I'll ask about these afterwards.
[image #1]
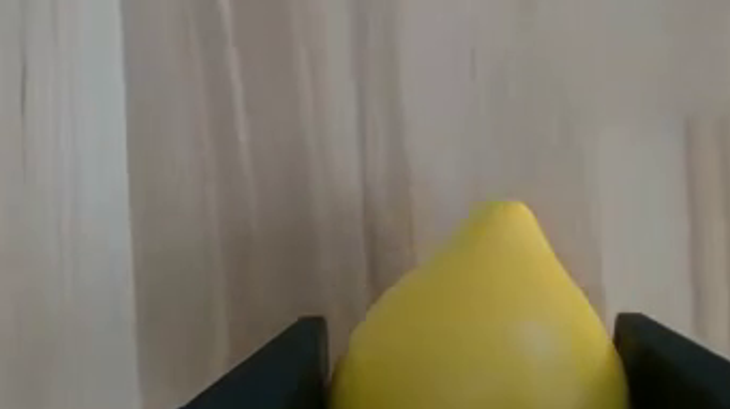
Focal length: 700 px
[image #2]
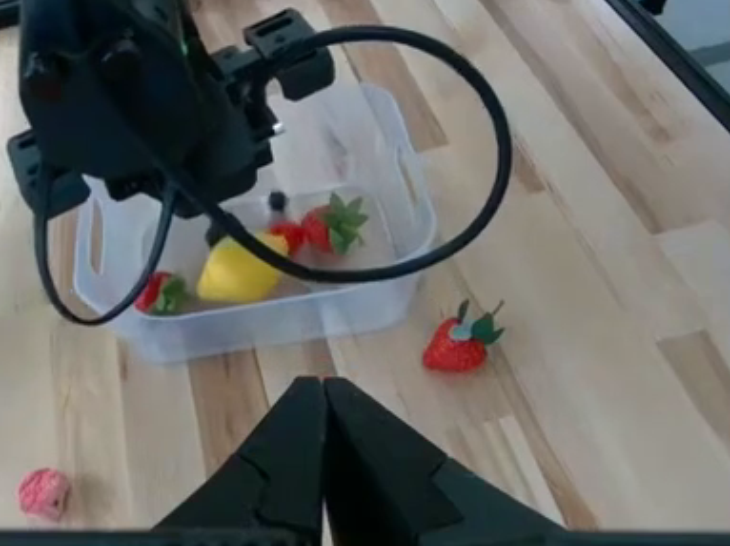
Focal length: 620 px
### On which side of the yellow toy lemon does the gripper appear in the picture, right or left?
right

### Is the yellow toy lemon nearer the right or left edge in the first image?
right

